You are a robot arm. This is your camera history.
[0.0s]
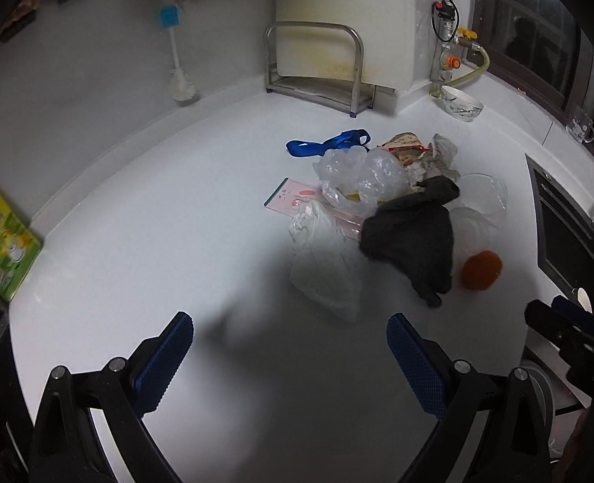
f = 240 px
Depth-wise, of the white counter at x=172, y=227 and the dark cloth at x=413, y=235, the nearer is the dark cloth.
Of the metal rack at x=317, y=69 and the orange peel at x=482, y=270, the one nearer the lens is the orange peel.
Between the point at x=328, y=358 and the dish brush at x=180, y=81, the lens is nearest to the point at x=328, y=358.
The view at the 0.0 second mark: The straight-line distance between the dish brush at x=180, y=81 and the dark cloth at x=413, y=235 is 40.4 cm.
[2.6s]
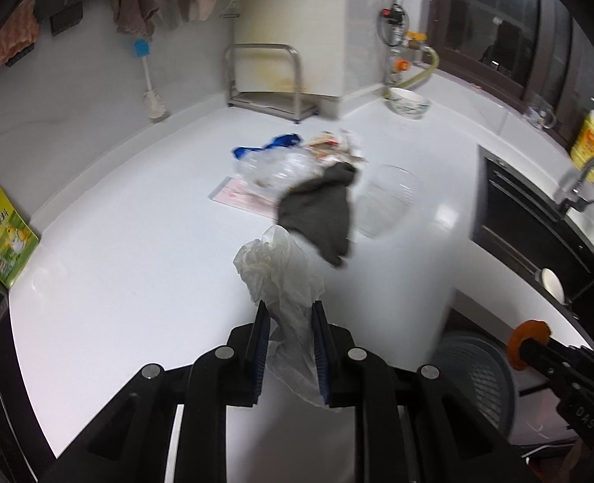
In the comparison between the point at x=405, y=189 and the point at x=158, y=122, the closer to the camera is the point at x=405, y=189.
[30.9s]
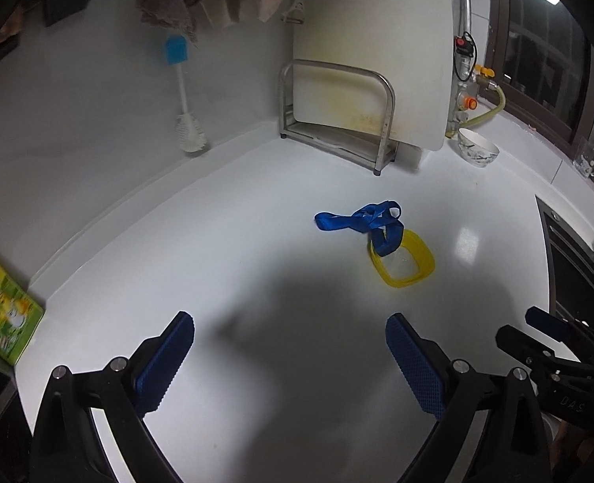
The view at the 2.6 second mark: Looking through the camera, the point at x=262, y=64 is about 40.3 cm away.
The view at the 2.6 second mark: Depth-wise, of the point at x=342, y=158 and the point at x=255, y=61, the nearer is the point at x=342, y=158.
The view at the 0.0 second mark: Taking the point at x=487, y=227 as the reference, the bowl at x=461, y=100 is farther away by 14.5 cm.
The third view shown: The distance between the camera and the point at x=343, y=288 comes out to 24.0 cm.
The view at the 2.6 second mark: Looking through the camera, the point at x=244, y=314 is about 21.3 cm away.
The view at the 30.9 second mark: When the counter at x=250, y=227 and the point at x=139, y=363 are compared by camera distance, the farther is the counter at x=250, y=227.
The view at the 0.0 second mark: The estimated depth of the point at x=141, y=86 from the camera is 26.2 cm.
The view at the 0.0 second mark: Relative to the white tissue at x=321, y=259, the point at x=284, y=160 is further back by 8.8 cm.
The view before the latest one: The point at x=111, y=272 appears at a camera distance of 23.0 cm.
